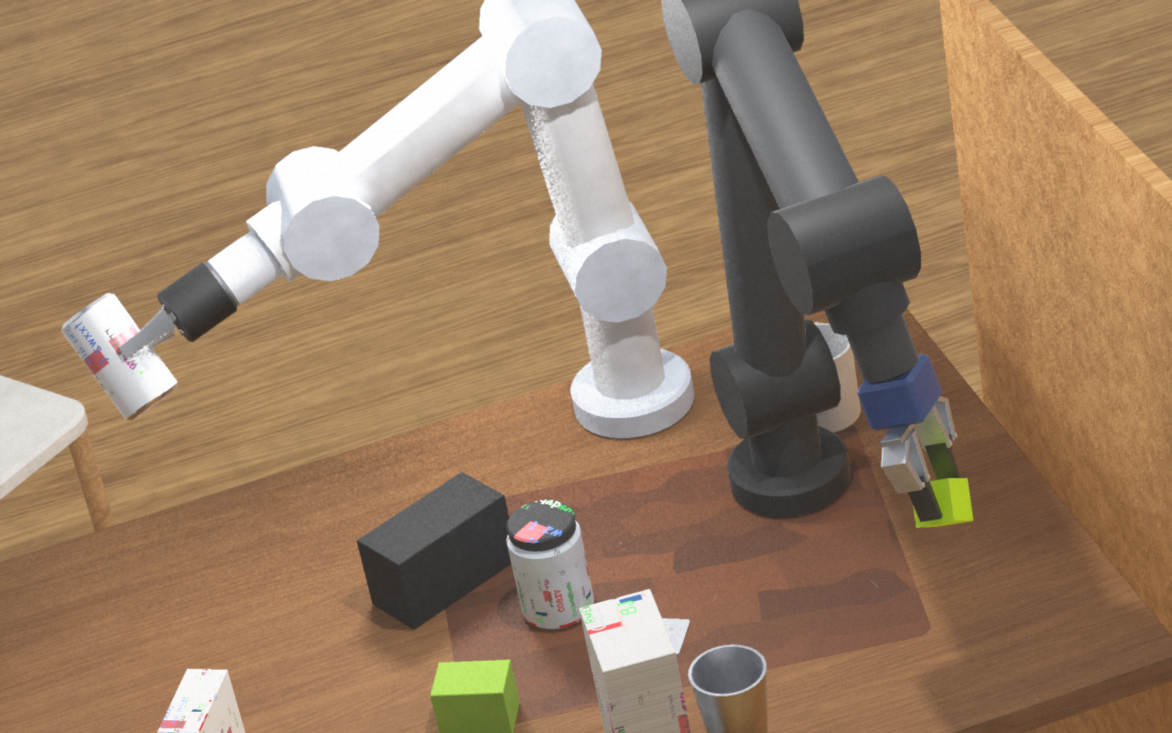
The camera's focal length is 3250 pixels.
Prompt: Which of the spot at pixel (877,303) and the box at (436,550) is the camera farther from?
Response: It's the box at (436,550).

Prompt: What depth would a depth sensor at the camera report for the block at (950,502) in meters?
Response: Somewhere near 2.93 m.

Prompt: Which object lies further away from the lens, the spot at pixel (627,174) or the can at (109,364)?
Response: Looks like the spot at pixel (627,174).

Prompt: The spot at pixel (435,714) closer than 2 m to the lens?
Response: Nope.

Prompt: Roughly how far is the spot at pixel (627,174) from the can at (109,364) in the actual scene in meters?
Response: It comes to 2.11 m.

